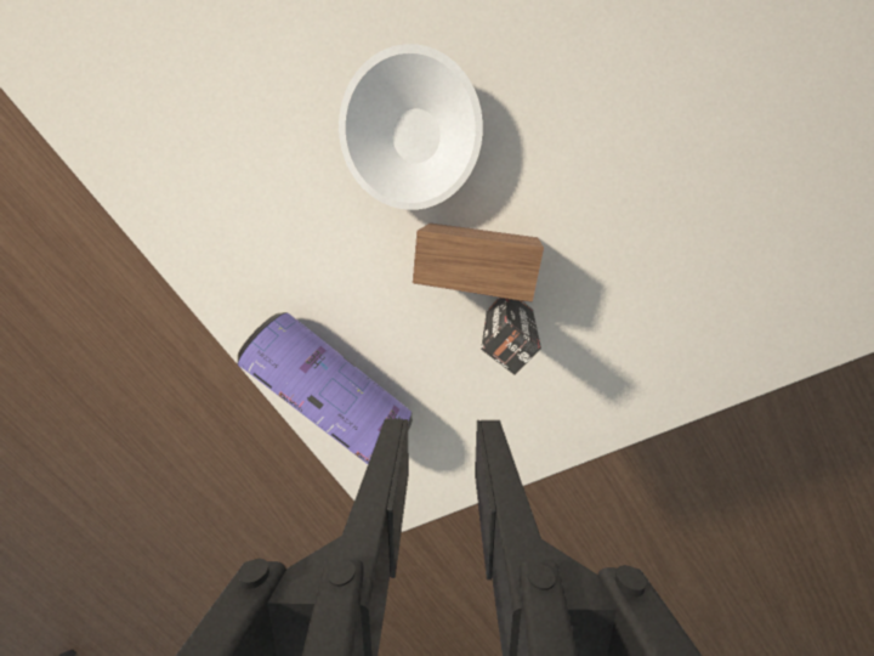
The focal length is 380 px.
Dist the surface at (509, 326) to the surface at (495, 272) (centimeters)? Approx. 3.7 cm.
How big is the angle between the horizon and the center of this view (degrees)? Approx. 67°.
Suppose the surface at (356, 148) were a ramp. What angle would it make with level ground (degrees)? Approx. 42°.
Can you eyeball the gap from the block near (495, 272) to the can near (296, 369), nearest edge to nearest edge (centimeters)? Approx. 9.2 cm.
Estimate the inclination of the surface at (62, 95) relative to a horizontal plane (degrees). Approx. 0°.
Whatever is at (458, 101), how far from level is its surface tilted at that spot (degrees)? Approx. 42°.
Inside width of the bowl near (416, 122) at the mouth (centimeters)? Approx. 7.9 cm.
